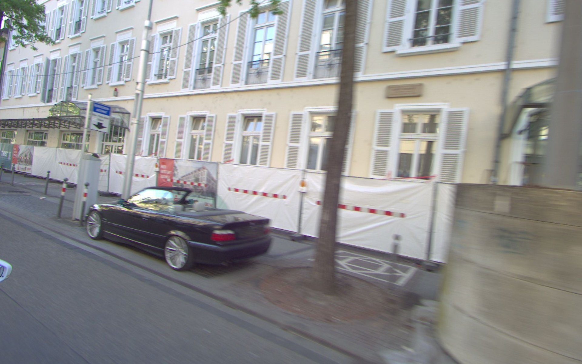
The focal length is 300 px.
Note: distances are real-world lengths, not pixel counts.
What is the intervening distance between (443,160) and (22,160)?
25.1 m

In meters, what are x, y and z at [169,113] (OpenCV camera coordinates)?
(-5.56, -3.33, 13.59)

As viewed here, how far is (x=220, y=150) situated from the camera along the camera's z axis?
38.9 ft

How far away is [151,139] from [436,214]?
1312 cm

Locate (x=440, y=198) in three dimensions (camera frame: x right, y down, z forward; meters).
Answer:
(3.45, 0.19, 6.97)

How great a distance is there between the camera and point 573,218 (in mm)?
2438

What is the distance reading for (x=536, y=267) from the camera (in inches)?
103

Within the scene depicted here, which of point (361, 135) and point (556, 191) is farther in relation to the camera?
point (361, 135)

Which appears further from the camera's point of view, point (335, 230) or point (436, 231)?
point (436, 231)

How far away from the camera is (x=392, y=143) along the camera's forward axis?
838cm

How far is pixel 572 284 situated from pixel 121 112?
58.1 feet

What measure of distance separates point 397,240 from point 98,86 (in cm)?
1866

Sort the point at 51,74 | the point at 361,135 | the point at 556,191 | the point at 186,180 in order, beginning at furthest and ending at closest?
the point at 51,74 → the point at 186,180 → the point at 361,135 → the point at 556,191

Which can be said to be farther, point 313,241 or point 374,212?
point 313,241

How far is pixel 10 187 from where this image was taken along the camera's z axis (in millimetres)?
13282

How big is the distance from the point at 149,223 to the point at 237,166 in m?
4.96

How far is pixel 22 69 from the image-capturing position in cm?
2365

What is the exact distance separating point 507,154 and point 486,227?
526cm

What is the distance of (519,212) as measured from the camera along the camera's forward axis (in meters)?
2.71

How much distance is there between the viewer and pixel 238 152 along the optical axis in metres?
11.5

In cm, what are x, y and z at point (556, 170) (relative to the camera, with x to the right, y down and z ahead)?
(284, -21, 322)

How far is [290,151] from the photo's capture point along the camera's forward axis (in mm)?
10074

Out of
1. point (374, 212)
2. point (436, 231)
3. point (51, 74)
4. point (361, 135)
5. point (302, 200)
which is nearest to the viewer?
point (436, 231)
